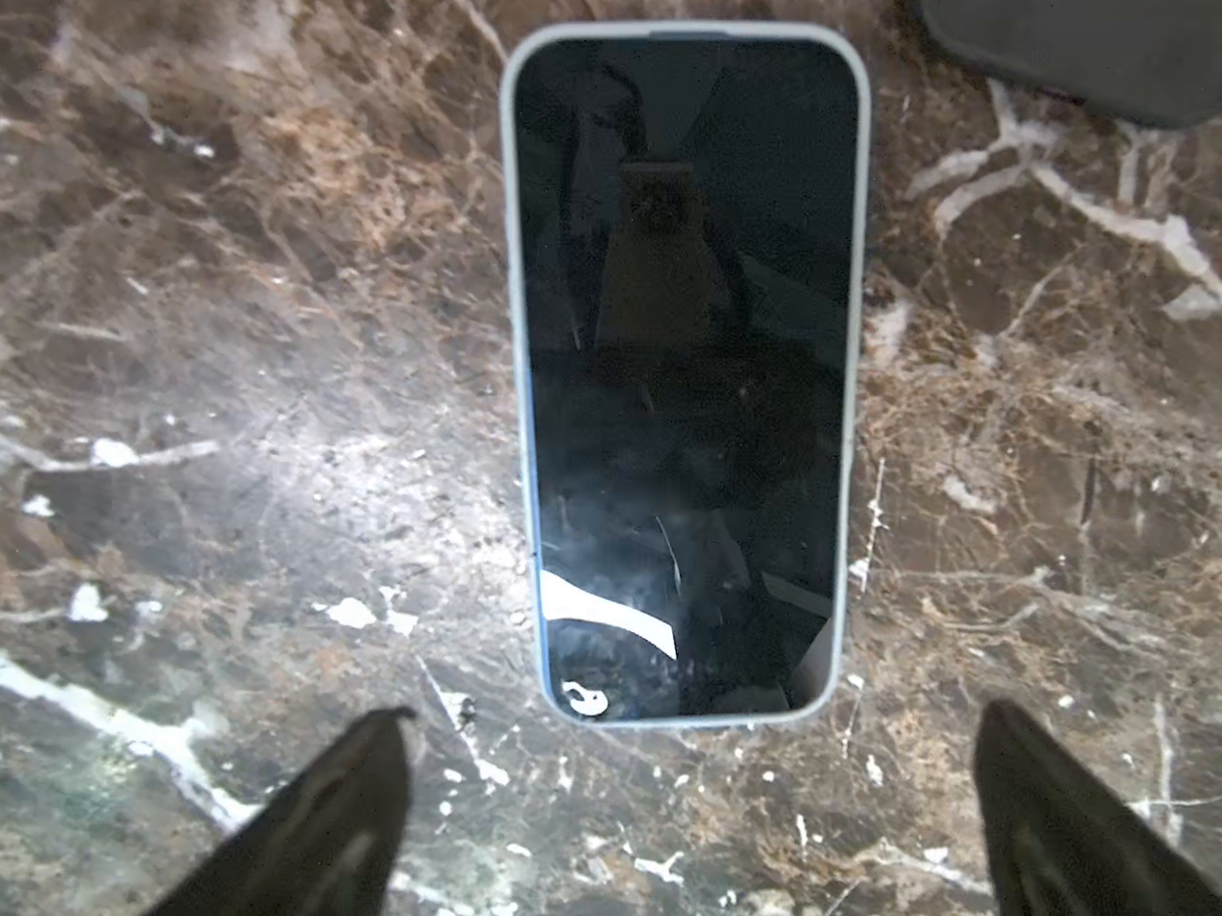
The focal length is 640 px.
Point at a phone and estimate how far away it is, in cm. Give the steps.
Position in the image: (684, 134)
Opposite edges: (685, 22), (685, 722)
Size in pixels = 722 − 22 = 700 px
Physical size ≈ 15.2 cm
Depth = focal length × physical size ÷ size in pixels = 640 × 15.2 ÷ 700 = 13.9 cm
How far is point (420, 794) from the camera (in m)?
0.175
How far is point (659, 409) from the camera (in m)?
0.145
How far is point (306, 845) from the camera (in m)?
0.071
